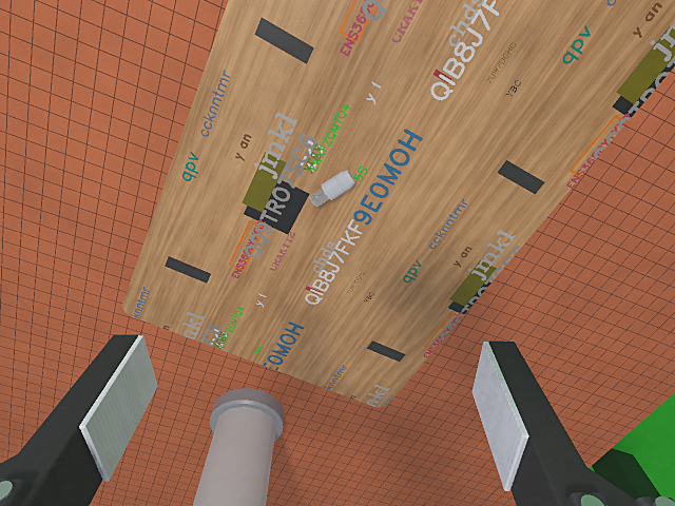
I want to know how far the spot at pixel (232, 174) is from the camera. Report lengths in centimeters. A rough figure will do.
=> 38 cm.
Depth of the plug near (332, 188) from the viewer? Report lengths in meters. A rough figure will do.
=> 0.37 m.
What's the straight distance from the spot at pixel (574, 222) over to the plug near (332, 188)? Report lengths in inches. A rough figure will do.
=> 9 in.
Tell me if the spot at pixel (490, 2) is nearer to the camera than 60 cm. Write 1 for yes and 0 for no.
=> 1
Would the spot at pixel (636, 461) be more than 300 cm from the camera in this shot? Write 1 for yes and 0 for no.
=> 0
